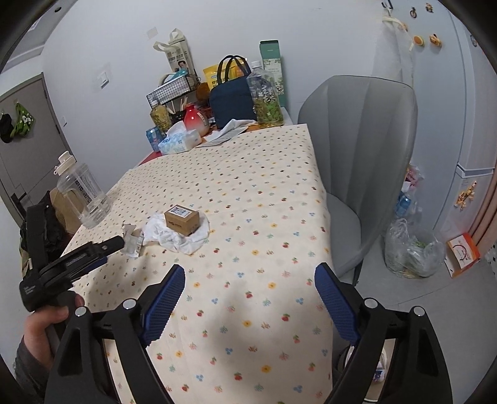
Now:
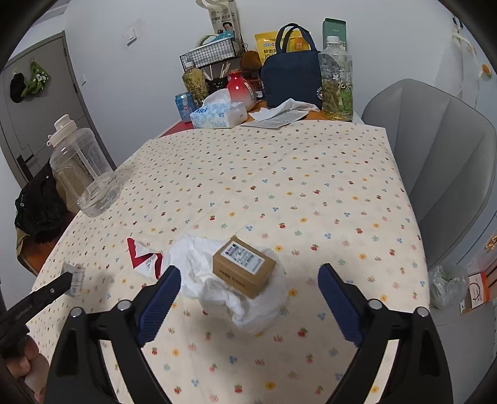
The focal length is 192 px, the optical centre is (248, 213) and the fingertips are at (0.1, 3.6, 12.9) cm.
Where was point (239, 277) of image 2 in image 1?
[177, 221]
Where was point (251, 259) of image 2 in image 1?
[184, 212]
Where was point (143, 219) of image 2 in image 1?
[129, 218]
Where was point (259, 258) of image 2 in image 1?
[189, 211]
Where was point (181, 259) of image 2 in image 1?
[151, 227]
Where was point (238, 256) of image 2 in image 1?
[177, 211]
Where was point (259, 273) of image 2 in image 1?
[188, 216]
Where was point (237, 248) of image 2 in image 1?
[177, 208]
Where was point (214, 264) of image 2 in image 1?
[166, 219]
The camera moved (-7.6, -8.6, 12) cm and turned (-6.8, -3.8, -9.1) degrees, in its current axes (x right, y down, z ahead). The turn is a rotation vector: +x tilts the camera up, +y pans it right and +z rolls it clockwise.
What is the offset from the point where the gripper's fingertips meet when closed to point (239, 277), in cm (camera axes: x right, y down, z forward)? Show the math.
In image 1: (177, 221)
Lens distortion: small
With the camera's turn undone = (177, 221) rotated by (6.8, 3.8, 9.1) degrees = (192, 188)
Disparity in y = 188 − 277 = -89 px
Pixels from centre = 188 − 213 = -25 px
Depth = (focal length × move down − pixels from centre × move ahead) ÷ disparity = (192 × (-8.6) − (-25) × 12) ÷ (-89) = (-1651.2 − (-300)) ÷ (-89) = -1351.2 ÷ (-89) = 15.2 cm
Right of the camera ≈ -0.7 cm
Down from the camera ≈ 5.4 cm
Offset = (right, down, depth) − fingertips = (-0.7, 5.4, 15.2) − (0.1, 3.6, 12.9) = (-0.8, 1.8, 2.3) cm
Between the fingers? no
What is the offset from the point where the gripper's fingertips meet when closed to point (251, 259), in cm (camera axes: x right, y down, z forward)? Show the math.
In image 1: (184, 212)
Lens distortion: small
With the camera's turn undone = (184, 212) rotated by (6.8, 3.8, 9.1) degrees = (200, 180)
Disparity in y = 180 − 259 = -79 px
Pixels from centre = 180 − 213 = -33 px
Depth = (focal length × move down − pixels from centre × move ahead) ÷ disparity = (192 × (-8.6) − (-33) × 12) ÷ (-79) = (-1651.2 − (-396)) ÷ (-79) = -1255.2 ÷ (-79) = 15.9 cm
Right of the camera = (x − centre x) × depth ÷ focal length = (251 − 248) × 15.9 ÷ 192 = 0.2 cm
Down from the camera = (y − centre y) × depth ÷ focal length = (259 − 213) × 15.9 ÷ 192 = 3.8 cm
Offset = (right, down, depth) − fingertips = (0.2, 3.8, 15.9) − (0.1, 3.6, 12.9) = (0.1, 0.2, 3.0) cm
Between the fingers? no
